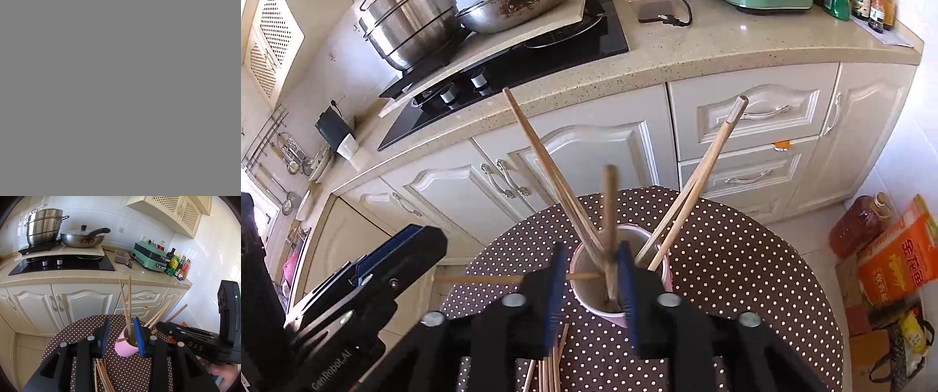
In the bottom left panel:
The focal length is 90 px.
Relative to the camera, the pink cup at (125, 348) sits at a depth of 22.9 centimeters.
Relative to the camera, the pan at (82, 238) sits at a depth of 39.8 centimeters.
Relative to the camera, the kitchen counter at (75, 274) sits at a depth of 40.1 centimeters.
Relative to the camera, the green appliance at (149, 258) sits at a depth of 63.8 centimeters.
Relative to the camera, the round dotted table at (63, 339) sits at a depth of 25.2 centimeters.
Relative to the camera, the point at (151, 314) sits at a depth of 91.7 centimeters.
